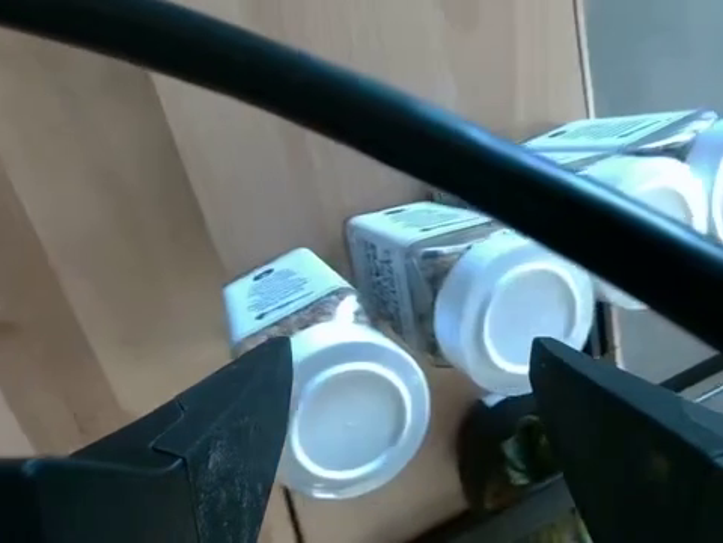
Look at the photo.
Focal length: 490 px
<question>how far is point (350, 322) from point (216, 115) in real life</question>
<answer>11.3cm</answer>
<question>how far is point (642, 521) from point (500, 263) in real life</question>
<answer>7.7cm</answer>
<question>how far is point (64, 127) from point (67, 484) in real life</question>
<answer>23.2cm</answer>
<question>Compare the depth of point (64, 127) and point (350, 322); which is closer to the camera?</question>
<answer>point (350, 322)</answer>
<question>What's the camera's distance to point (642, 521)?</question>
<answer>6.9cm</answer>
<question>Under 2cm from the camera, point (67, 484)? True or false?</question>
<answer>false</answer>
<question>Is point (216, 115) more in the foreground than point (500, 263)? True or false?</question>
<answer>false</answer>
